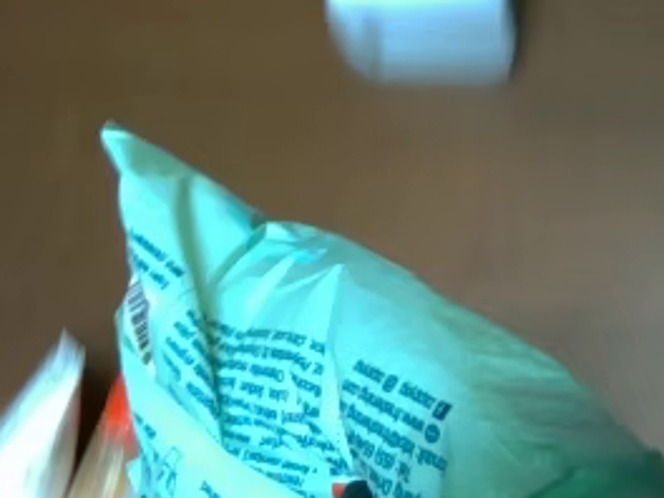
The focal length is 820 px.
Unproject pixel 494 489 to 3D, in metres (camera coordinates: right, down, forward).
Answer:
(0.016, 0.023, 0.077)

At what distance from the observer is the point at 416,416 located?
0.086 metres

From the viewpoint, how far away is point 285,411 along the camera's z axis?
0.338ft

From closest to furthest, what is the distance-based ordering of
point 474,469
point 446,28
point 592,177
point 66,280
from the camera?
1. point 474,469
2. point 592,177
3. point 446,28
4. point 66,280

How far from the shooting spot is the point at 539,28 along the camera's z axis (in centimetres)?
40.4

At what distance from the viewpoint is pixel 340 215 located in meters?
0.418

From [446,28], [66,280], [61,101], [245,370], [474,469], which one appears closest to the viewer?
[474,469]

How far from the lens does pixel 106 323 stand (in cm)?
45.6

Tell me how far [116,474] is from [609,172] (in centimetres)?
26.3

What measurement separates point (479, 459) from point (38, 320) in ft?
1.414

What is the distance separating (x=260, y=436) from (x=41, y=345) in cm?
39.2

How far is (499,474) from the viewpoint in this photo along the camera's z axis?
7.8cm

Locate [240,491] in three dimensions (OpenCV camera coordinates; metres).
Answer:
(-0.011, 0.031, 0.108)

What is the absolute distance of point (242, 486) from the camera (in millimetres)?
108

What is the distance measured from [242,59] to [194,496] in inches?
15.15

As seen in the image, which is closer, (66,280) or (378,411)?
(378,411)

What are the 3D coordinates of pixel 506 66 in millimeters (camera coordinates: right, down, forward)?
(89, -93, 405)

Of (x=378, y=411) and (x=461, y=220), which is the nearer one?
(x=378, y=411)

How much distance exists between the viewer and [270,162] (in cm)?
44.4

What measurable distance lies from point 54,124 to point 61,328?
0.128 meters

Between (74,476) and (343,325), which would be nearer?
(343,325)

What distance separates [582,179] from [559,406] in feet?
1.003

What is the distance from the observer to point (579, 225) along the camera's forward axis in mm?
367
